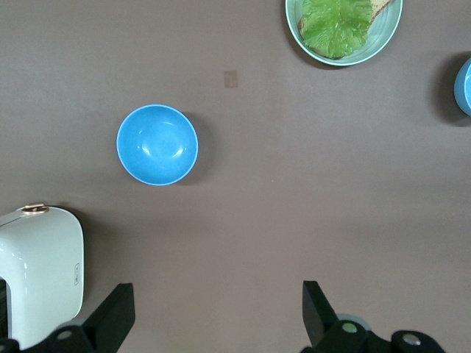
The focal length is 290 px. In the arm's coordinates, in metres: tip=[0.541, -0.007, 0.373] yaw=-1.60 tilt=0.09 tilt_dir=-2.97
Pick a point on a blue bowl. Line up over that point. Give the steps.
Blue bowl: at (157, 139)
Going straight down, the gripper lands at: (228, 176)
Error right in the picture ≈ -0.126 m
Error up in the picture ≈ 0.072 m
Picture right, in the arm's axes = (cos(yaw), sin(yaw)) = (cos(-1.60), sin(-1.60)) = (-0.029, -1.000)
Picture up, in the arm's axes = (-sin(yaw), cos(yaw)) = (1.000, -0.029)
Move = error right · picture right + error up · picture up = -0.126 · (-0.029, -1.000) + 0.072 · (1.000, -0.029) = (0.076, 0.124) m
Target = tip + move = (0.541, -0.007) + (0.076, 0.124) = (0.617, 0.117) m
Distance to move = √(0.076² + 0.124²) = 0.145 m
Lined up before moving (within 0.02 m)? 0.145 ≥ 0.02, so no
